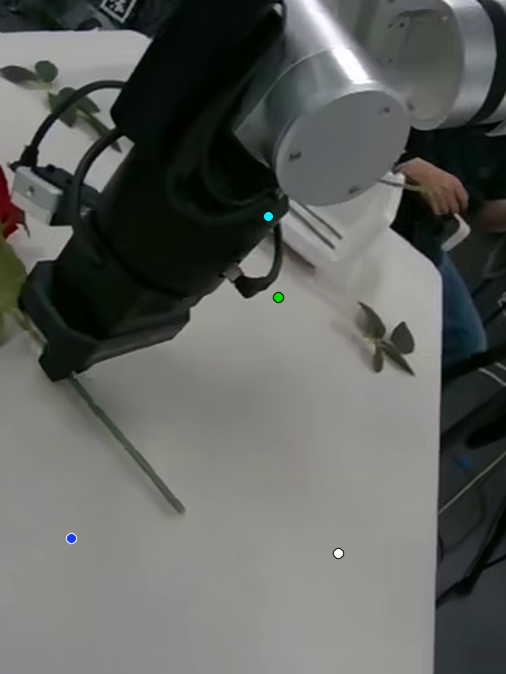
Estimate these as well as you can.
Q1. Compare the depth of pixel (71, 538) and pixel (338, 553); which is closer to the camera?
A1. Pixel (71, 538)

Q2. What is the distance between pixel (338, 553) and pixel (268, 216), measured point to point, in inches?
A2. Approx. 11.1 inches

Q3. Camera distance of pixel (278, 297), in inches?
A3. Approx. 27.0 inches

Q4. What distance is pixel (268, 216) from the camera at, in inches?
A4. Approx. 12.1 inches

